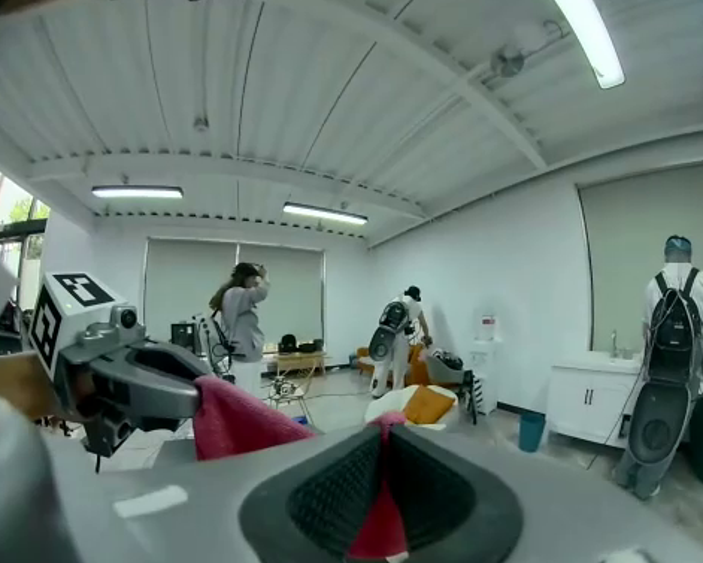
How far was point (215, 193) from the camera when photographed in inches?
127.13

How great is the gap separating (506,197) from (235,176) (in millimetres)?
3356

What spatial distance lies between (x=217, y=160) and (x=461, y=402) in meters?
4.058

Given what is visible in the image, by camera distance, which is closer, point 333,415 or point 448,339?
point 333,415

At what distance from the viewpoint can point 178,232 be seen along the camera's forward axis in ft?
13.044

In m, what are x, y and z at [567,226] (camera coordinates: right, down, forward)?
(2.322, -0.700, 1.831)

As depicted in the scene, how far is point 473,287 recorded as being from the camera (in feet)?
9.441

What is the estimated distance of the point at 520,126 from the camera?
5.162 ft

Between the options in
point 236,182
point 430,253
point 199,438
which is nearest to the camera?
point 199,438

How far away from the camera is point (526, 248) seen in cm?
226.3

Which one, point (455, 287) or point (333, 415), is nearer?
point (333, 415)

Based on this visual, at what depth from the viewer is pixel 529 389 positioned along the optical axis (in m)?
1.967

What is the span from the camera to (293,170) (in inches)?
108.07

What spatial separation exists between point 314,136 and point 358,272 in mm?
3458

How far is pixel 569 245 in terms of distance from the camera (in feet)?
5.936

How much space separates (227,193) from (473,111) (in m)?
3.357

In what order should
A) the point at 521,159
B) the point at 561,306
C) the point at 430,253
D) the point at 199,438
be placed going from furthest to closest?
1. the point at 430,253
2. the point at 521,159
3. the point at 561,306
4. the point at 199,438

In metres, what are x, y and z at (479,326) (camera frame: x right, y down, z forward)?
(1.566, 0.523, 2.456)

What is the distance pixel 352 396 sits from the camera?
124.35 inches

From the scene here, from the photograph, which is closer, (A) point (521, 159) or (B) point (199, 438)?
(B) point (199, 438)

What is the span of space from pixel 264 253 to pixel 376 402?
3.750 m

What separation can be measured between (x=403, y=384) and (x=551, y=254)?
2.541 m

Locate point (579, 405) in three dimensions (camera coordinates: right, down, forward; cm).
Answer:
(184.0, 95.8, 111.2)
